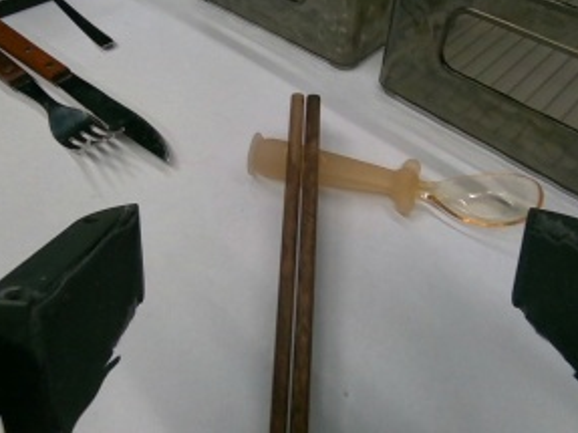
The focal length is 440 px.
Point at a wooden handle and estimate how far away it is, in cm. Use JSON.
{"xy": [3, 35], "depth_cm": 28.9}
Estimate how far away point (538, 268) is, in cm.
8.5
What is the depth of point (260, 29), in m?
0.296
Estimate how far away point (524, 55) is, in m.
0.268
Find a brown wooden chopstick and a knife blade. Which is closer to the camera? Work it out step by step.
Brown wooden chopstick: at (295, 337), depth ≈ 15.3 cm
Knife blade: at (121, 119), depth ≈ 23.6 cm
Comparison: 15.3 < 23.6
Closer: brown wooden chopstick
